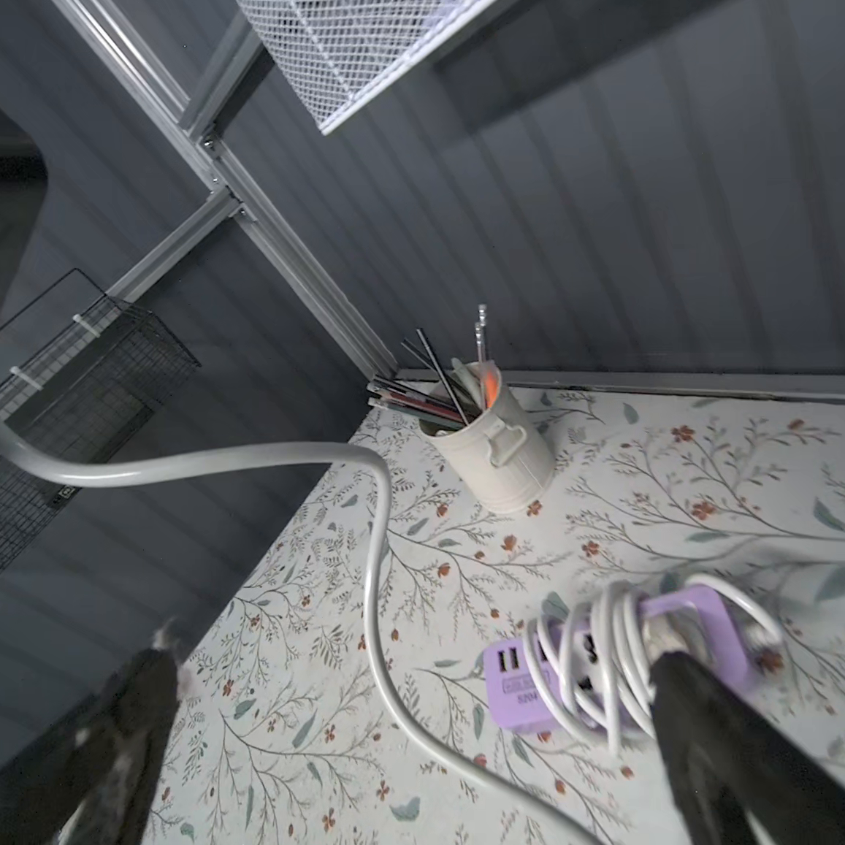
The purple strip at pixel (526, 681) is positioned to the gripper's right.
Distance from the claw tips to the pen cup at pixel (497, 455) is estimated at 35.5 cm.
The axial distance from the jaws to the purple strip at pixel (526, 681) is 14.8 cm.
